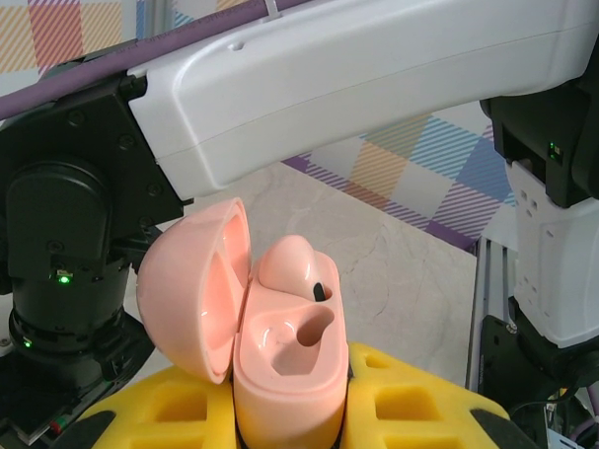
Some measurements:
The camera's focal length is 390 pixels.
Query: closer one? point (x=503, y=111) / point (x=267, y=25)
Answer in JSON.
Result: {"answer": "point (x=267, y=25)"}
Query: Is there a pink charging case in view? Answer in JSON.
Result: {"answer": true}
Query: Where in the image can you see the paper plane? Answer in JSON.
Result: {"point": null}
